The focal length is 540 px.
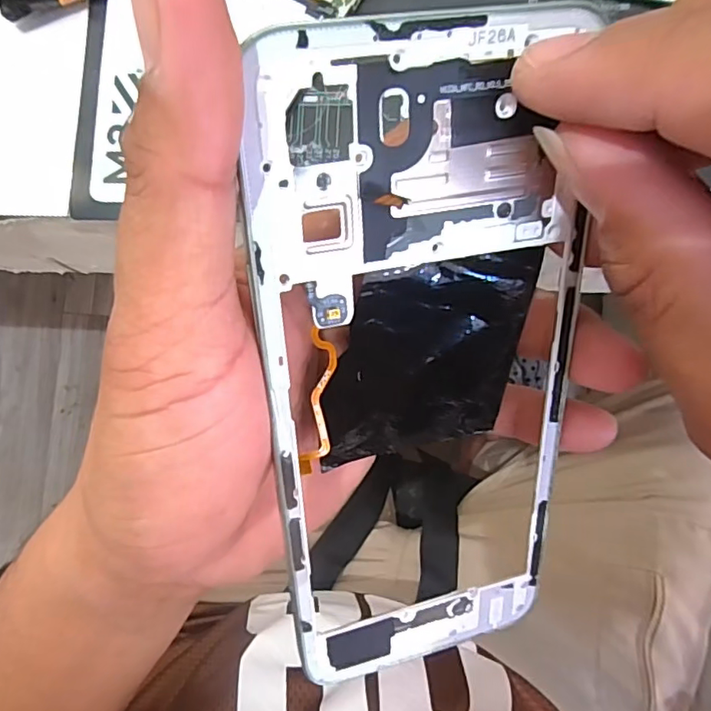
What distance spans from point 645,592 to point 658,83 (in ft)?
1.41

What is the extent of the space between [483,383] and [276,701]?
0.756 ft

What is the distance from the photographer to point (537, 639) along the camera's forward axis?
42.4cm

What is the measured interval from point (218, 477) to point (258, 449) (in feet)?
0.04

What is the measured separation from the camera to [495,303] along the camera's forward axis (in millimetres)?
136

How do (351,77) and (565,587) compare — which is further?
(565,587)

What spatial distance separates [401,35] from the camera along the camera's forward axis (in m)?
0.10

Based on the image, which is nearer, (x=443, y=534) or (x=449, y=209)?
(x=449, y=209)

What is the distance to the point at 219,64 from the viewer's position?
0.273 ft

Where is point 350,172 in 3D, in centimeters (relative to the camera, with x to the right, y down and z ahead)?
(-0.2, -3.5, 10.7)

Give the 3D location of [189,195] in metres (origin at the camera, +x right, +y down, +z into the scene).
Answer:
(-0.028, -0.027, 0.089)

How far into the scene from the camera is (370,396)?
13.8 cm

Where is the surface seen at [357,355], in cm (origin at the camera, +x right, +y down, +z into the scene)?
(0.0, 0.0, 13.1)

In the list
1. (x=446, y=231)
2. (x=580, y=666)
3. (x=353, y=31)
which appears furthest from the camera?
(x=580, y=666)

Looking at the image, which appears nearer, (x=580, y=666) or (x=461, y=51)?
(x=461, y=51)

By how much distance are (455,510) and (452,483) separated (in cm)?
6.4

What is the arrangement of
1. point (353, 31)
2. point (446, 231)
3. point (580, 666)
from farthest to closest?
point (580, 666) > point (446, 231) > point (353, 31)

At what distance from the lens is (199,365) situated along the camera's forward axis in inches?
3.92

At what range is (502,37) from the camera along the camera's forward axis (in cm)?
10.7

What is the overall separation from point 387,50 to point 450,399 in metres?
0.09

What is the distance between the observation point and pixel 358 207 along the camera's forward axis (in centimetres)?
11.0

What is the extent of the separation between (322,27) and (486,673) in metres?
0.31

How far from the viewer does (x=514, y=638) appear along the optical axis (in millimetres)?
426
